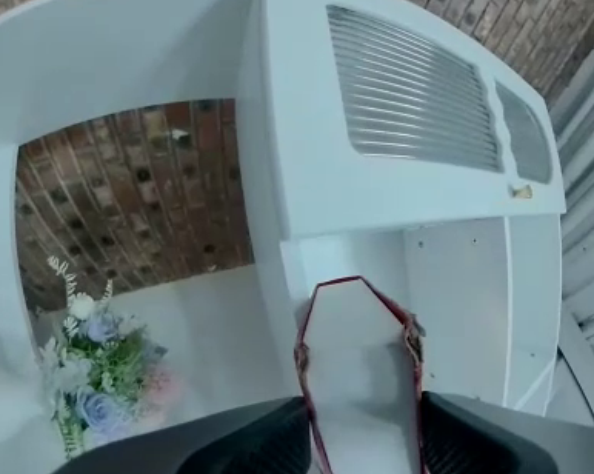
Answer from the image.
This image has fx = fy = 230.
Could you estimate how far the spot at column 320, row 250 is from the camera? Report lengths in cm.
The camera is 46.1 centimetres from the spot at column 320, row 250.
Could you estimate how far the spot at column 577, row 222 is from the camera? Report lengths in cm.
The camera is 60.1 centimetres from the spot at column 577, row 222.
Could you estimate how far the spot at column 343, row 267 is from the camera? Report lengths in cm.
The camera is 46.7 centimetres from the spot at column 343, row 267.
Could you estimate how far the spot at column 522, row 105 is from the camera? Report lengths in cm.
The camera is 32.0 centimetres from the spot at column 522, row 105.
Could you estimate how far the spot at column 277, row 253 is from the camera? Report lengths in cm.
The camera is 18.4 centimetres from the spot at column 277, row 253.
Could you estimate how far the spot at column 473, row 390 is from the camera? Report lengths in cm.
The camera is 31.3 centimetres from the spot at column 473, row 390.
